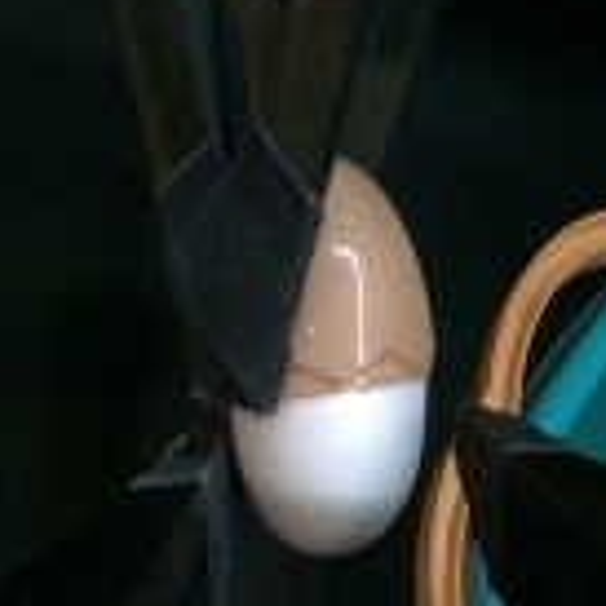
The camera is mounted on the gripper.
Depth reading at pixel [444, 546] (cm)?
17.9cm.
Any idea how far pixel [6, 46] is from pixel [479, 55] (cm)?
25.1cm.
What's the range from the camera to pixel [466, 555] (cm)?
17.8cm.
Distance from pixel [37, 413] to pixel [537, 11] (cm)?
33.6cm.
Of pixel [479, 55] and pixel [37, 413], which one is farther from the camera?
Pixel [479, 55].
